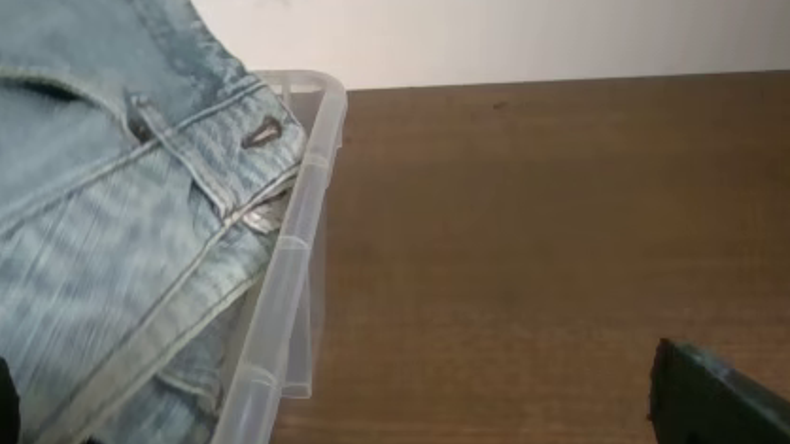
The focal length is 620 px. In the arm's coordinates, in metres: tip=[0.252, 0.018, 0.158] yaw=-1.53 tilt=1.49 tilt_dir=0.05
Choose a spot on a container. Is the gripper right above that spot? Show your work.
Container: at (280, 327)
Where the gripper would land: below the picture
Offset right in the picture ≈ -0.010 m
Offset up in the picture ≈ 0.054 m
Picture right, in the arm's axes = (cos(yaw), sin(yaw)) = (cos(-1.53), sin(-1.53)) = (0.041, -0.999)
Picture up, in the arm's axes = (-sin(yaw), cos(yaw)) = (0.999, 0.041)
Move = offset right * picture right + offset up * picture up = -0.010 * (0.041, -0.999) + 0.054 * (0.999, 0.041) = (0.054, 0.012) m
New position = tip + move = (0.252, 0.018) + (0.054, 0.012) = (0.306, 0.030) m
Length of the move = sqrt(0.054^2 + 0.012^2) = 0.055 m
Lined up (within 0.02 m)? 0.055 >= 0.02, so no
